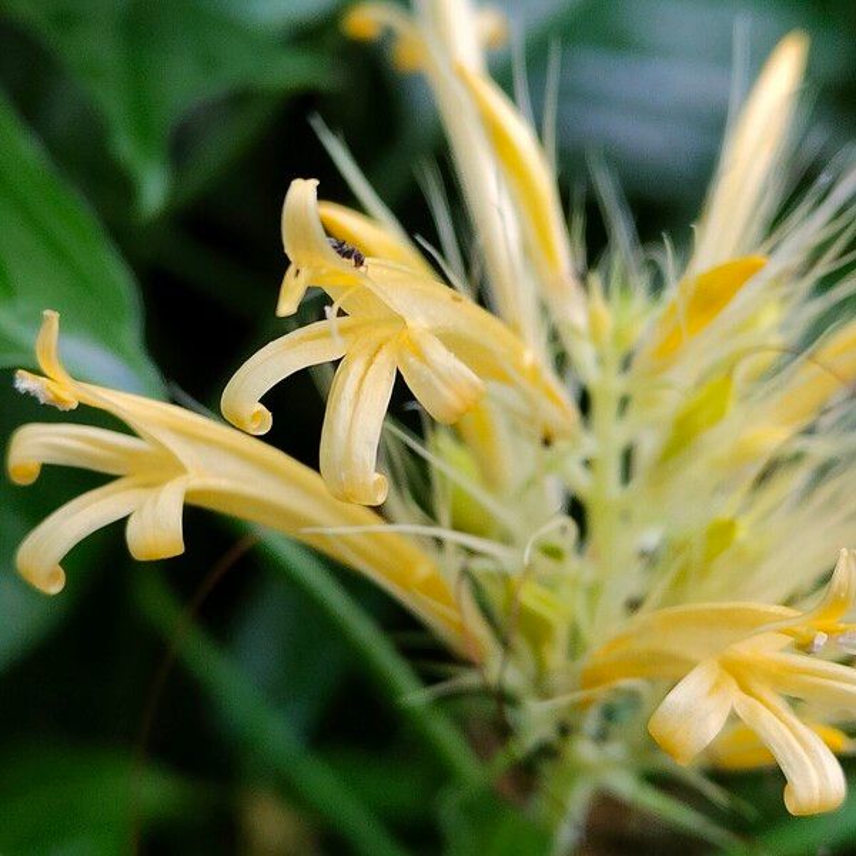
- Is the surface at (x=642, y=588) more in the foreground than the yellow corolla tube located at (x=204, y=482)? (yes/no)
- no
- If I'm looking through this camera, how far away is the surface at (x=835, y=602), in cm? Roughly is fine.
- Somewhere near 12 centimeters.
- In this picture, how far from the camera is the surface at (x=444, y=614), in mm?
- It's 146 millimeters away.
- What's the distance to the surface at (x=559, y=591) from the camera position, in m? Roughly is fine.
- Maybe 0.15 meters.
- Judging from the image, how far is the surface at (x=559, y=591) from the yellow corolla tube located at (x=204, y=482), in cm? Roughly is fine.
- Best guess: 3 centimeters.
